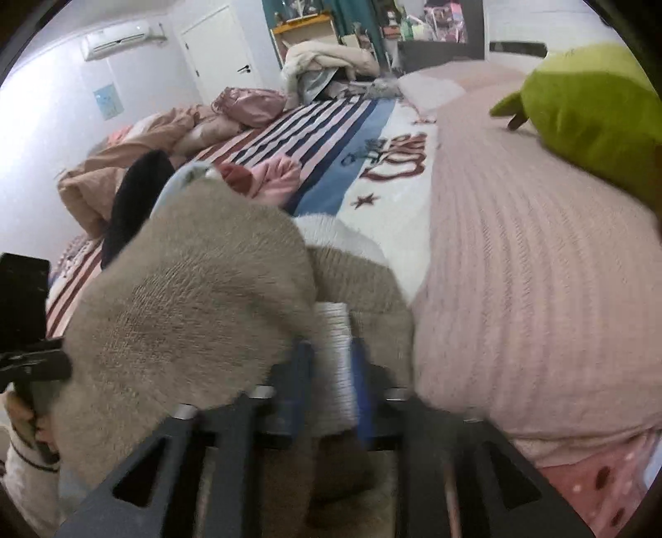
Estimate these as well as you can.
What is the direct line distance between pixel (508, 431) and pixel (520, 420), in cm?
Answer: I'd say 1.0 centimeters.
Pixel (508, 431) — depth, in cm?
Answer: Depth: 9.0 centimeters.
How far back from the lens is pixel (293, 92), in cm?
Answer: Roughly 136.0 centimeters.
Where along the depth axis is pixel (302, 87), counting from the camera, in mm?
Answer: The depth is 1355 millimeters.
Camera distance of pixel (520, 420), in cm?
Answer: Depth: 8.6 centimeters.
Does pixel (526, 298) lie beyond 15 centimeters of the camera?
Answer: Nope
